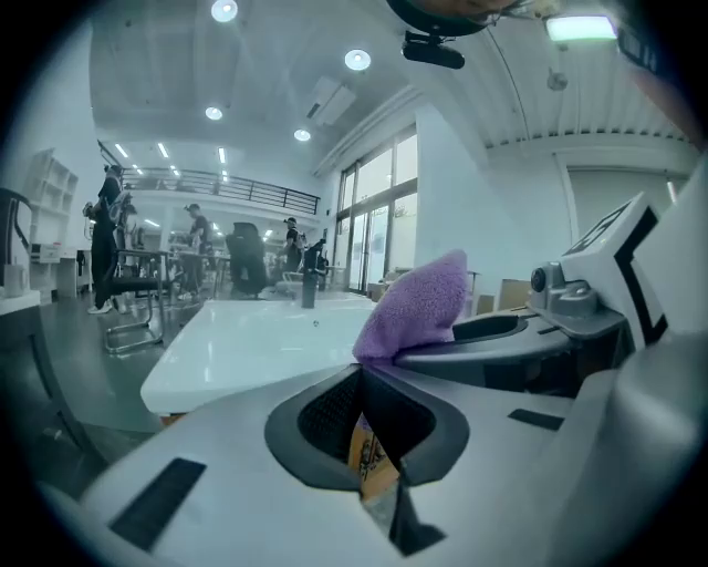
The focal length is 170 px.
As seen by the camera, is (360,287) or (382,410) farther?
(360,287)

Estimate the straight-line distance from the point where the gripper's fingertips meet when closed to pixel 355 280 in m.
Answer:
4.501

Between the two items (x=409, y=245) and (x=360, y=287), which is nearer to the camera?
(x=409, y=245)

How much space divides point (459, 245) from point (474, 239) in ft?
0.737

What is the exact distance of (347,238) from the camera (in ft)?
15.868

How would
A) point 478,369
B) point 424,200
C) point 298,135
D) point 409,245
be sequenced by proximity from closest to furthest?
point 478,369, point 424,200, point 409,245, point 298,135

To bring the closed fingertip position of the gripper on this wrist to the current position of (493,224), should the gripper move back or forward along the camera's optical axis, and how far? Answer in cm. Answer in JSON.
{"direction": "forward", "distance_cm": 169.7}

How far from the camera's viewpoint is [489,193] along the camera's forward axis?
180.7 centimetres

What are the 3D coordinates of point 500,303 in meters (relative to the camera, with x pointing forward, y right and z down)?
(1.734, 1.809, 0.278)

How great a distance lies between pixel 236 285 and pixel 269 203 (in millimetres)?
4271

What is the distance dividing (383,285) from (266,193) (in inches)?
196.51

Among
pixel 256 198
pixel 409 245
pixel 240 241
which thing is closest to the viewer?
pixel 240 241

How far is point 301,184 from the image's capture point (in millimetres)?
5217

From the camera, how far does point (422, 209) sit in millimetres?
2705

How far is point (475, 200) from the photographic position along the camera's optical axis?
1.983 m

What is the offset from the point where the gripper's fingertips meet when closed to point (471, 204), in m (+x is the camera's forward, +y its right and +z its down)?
(1.919, 1.649, -1.192)

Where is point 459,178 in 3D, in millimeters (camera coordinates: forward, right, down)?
(2127, 1585, -1619)

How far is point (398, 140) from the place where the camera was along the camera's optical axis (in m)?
3.421

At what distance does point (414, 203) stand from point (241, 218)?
4937 mm

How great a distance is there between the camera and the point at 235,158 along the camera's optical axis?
3.698 m

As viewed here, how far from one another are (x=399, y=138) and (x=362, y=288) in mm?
4045

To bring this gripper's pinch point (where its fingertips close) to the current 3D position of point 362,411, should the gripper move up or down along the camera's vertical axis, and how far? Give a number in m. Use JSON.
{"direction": "down", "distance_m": 0.035}

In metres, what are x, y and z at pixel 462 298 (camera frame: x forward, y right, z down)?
(0.098, 0.068, 0.011)

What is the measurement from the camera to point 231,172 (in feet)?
12.645

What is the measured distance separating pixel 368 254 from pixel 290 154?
435.0cm

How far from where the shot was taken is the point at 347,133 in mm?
3734

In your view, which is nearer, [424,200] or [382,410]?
[382,410]
